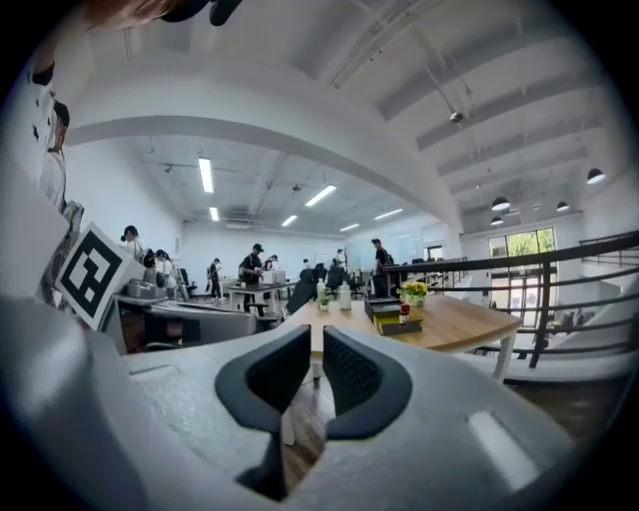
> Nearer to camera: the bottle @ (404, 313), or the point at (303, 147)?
the bottle @ (404, 313)
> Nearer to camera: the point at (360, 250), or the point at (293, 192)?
the point at (293, 192)
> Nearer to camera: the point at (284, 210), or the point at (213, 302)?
the point at (213, 302)
